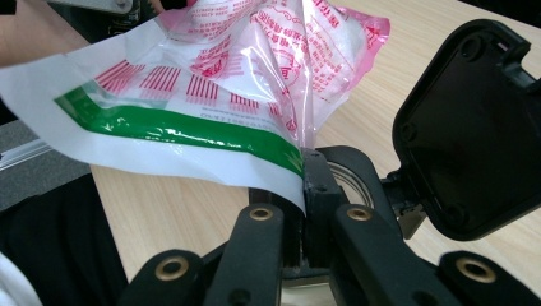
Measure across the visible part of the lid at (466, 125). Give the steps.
True size ≈ 8.8 cm
Opposite edges: (466, 23), (466, 240)
Apparent size = 240 - 23 = 217 px
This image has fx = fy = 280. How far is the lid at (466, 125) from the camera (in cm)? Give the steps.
Depth = focal length × true size / apparent size = 280 × 8.8 / 217 = 11.4 cm
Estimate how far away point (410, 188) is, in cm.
14.7
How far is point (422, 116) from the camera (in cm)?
14.0
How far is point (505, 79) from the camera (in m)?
0.096
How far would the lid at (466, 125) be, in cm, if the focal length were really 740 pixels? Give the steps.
Depth = focal length × true size / apparent size = 740 × 8.8 / 217 = 30.0 cm
